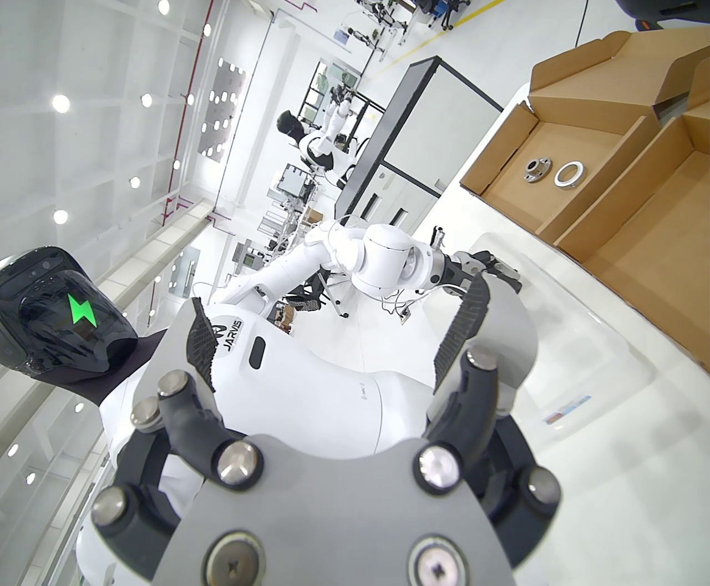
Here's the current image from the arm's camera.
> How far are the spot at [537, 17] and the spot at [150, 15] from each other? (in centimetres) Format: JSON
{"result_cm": 418}
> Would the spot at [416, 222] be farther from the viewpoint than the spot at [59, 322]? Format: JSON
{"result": true}
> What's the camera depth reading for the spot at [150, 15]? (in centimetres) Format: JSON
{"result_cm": 296}
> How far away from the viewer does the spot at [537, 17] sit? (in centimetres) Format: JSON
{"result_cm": 183}
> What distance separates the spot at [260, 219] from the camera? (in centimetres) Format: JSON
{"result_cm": 544}
